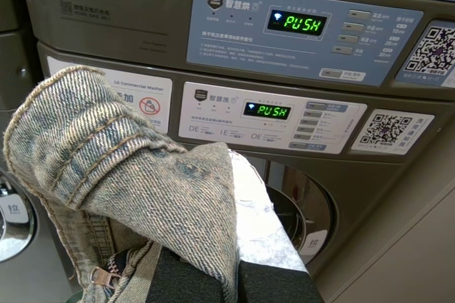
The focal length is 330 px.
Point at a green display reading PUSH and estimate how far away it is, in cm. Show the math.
Location: (286, 21)
Opposite edges: (269, 19), (324, 27)
Size in the image = √((324 - 269)² + (27 - 19)²) = 56 px
Physical size ≈ 7.0 cm
Distance = focal length · physical size / size in the image = 330 · 7.0 / 56 = 41.2 cm
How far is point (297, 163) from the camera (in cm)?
59.2
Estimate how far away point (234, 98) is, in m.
0.495
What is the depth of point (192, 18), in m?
0.415
